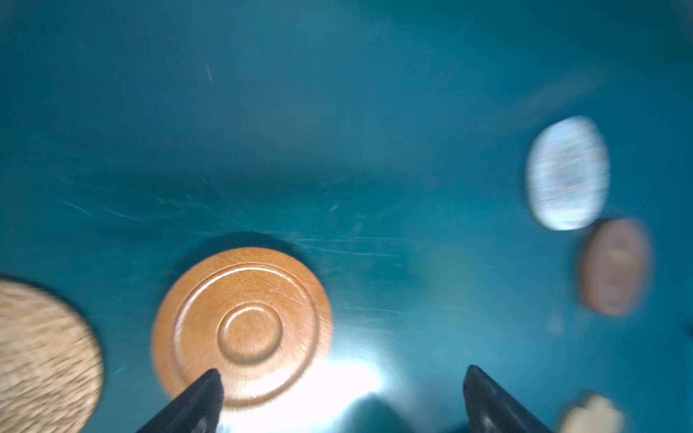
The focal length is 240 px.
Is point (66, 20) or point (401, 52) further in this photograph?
point (401, 52)

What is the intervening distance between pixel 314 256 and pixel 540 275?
24.3cm

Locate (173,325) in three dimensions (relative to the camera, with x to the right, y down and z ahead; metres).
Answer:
(-0.102, 0.048, 0.146)

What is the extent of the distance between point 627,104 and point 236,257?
45.3cm

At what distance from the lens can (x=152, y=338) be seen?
0.150 m

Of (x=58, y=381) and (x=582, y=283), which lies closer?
(x=58, y=381)

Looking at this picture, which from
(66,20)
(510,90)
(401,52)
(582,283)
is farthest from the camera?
(582,283)

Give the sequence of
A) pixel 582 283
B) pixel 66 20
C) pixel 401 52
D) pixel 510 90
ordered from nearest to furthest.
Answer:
pixel 66 20 < pixel 401 52 < pixel 510 90 < pixel 582 283

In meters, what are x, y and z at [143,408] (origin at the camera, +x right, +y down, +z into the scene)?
(-0.124, 0.098, 0.151)

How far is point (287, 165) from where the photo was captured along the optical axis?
6.67 inches

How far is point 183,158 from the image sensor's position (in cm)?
15.0

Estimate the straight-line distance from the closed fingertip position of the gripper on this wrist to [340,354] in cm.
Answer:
10.1

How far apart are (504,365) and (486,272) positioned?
9.5cm

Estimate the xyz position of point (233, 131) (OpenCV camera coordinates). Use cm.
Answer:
(-7.1, -6.5, 15.8)

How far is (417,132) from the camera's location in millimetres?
200

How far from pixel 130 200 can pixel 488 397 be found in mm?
195

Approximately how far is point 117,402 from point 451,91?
1.044ft

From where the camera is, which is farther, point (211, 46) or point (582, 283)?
point (582, 283)

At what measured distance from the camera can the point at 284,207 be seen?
0.559ft

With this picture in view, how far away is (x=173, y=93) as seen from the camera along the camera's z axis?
146 millimetres

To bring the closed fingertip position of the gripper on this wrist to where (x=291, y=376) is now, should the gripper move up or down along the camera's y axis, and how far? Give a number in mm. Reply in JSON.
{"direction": "down", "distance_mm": 40}

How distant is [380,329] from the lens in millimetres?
199

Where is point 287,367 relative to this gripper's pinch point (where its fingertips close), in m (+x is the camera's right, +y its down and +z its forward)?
(-0.038, 0.033, 0.076)

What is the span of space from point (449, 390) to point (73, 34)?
0.352 meters

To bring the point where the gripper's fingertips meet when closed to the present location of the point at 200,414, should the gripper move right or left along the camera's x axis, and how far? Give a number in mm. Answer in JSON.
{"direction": "left", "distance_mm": 44}

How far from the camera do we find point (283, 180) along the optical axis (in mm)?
169

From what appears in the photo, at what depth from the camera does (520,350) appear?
9.94 inches
